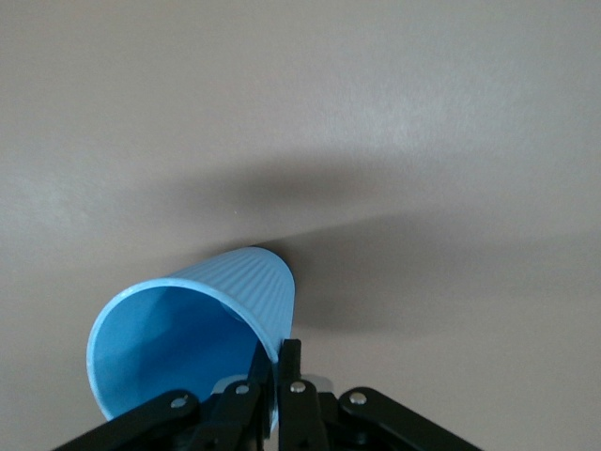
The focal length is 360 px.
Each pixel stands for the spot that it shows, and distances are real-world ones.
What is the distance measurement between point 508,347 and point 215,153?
0.241 m

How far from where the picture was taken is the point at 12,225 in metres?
0.277

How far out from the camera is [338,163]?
0.239m

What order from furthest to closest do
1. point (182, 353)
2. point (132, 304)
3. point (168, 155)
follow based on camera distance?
point (168, 155) → point (182, 353) → point (132, 304)

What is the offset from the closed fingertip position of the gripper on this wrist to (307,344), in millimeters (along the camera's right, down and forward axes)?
(14, 26, 102)

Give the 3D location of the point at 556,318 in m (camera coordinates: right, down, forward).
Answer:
(0.169, 0.062, 0.240)

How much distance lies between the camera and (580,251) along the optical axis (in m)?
0.230

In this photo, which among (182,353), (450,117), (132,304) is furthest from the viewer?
(450,117)

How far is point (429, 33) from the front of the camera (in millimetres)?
218

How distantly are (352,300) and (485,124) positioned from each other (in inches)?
5.61

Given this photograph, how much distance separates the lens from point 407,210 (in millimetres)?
239

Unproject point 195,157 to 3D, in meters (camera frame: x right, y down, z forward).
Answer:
(-0.074, -0.048, 0.250)

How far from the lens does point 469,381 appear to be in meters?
0.256

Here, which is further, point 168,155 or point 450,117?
point 168,155

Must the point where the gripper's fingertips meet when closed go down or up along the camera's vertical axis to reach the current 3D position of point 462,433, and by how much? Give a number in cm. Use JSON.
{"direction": "down", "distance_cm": 9.2}

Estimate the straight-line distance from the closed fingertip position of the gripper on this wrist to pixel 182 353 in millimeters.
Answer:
71

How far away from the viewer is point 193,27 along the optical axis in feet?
0.766

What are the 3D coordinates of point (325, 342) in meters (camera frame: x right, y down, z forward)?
(0.016, 0.084, 0.264)

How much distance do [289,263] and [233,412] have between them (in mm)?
154

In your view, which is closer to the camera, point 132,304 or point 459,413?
point 132,304

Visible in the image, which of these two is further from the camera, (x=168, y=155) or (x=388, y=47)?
(x=168, y=155)

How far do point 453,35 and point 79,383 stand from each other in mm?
377

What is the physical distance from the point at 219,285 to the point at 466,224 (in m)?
0.168

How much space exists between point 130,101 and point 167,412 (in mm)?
215

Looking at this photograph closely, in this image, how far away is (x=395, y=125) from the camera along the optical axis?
230 mm

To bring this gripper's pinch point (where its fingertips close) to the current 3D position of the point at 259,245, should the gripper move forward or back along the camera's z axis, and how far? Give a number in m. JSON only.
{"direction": "forward", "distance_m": 0.093}

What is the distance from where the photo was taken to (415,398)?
264mm
